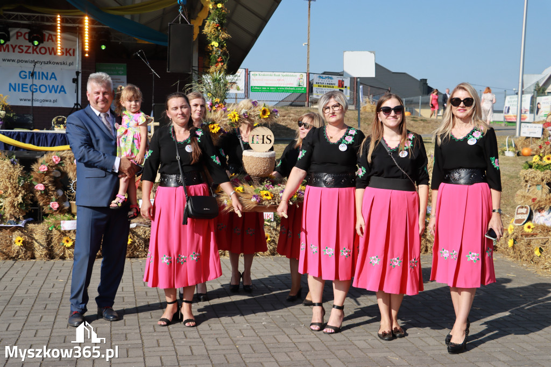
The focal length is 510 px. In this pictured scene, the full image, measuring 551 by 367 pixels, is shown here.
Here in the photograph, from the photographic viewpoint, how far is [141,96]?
546 centimetres

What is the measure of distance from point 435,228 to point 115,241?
2720mm

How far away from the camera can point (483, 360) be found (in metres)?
3.67

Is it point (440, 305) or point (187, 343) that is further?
point (440, 305)

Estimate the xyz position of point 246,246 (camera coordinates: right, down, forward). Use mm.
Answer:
(-308, 658, 5379)

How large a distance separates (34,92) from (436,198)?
15.5 meters

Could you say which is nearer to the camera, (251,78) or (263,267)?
(263,267)

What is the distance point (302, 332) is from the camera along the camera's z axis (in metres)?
4.27

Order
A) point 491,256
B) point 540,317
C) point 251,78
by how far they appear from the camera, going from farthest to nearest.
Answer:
point 251,78, point 540,317, point 491,256

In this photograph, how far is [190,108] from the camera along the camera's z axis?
435cm

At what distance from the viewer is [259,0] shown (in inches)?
539

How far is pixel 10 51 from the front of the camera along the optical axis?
52.4 feet

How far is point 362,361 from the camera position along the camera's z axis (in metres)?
3.63

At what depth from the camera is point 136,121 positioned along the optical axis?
16.3 feet

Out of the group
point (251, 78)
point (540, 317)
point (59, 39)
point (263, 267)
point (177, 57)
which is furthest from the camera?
point (251, 78)

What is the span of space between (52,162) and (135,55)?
12.8 meters

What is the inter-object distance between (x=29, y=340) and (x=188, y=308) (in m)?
1.22

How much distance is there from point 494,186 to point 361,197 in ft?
3.25

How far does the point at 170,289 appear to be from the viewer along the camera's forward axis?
437 cm

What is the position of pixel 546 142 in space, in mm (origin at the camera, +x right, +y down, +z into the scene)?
(3850, -584, 7266)

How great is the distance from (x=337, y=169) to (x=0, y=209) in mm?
4868

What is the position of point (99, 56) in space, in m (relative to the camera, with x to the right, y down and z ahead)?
(-6.21, -4.48, 18.09)

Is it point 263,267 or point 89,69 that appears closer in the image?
point 263,267
